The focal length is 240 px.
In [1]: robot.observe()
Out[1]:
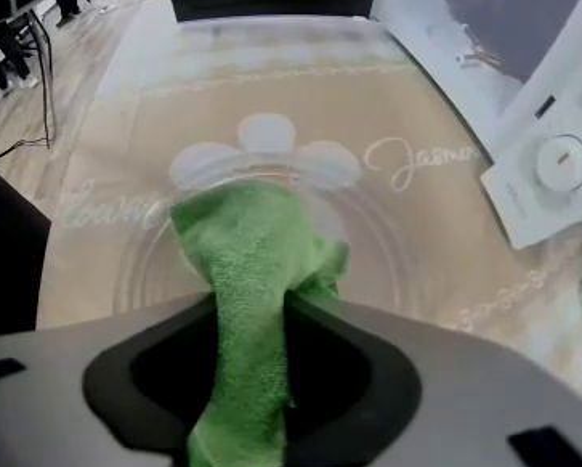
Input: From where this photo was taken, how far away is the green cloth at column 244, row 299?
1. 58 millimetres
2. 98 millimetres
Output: 2
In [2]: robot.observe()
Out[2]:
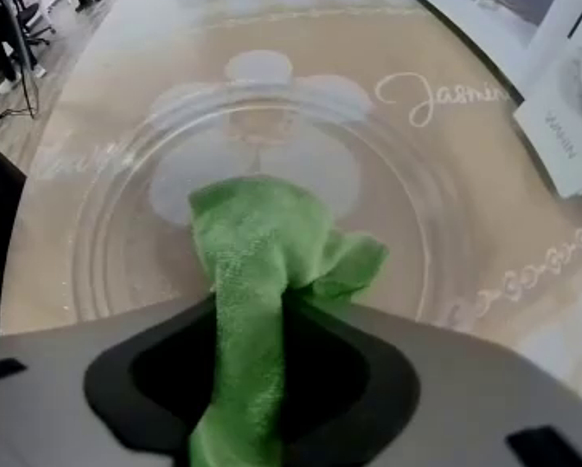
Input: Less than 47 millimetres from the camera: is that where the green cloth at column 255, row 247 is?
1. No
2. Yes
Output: 1
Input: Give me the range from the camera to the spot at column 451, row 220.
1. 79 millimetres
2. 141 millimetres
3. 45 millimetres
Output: 2
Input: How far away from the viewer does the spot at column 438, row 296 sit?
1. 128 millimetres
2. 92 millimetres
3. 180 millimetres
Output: 1
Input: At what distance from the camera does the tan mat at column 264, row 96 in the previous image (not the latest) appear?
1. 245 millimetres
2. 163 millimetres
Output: 1
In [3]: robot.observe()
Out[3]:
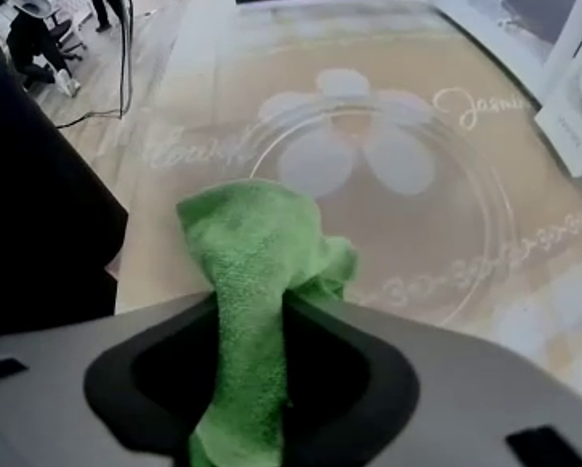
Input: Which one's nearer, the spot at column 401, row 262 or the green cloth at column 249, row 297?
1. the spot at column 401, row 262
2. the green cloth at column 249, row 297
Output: 2
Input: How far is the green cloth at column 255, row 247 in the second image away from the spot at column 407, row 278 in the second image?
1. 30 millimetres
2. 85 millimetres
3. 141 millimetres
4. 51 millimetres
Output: 2
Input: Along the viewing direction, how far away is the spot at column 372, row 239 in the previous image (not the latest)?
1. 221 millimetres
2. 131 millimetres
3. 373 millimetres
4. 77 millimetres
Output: 2
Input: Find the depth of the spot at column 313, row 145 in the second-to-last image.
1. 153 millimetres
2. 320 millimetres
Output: 1
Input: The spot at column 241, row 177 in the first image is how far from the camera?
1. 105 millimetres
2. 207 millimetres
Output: 2
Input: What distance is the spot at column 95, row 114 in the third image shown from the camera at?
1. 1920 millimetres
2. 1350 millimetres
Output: 2
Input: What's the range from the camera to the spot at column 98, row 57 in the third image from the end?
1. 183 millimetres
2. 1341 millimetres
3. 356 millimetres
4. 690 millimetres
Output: 2
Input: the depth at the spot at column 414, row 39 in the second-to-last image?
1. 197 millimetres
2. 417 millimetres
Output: 1
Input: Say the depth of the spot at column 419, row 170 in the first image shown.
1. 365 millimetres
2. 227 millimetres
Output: 2
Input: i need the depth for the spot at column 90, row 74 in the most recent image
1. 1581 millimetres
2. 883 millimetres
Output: 1
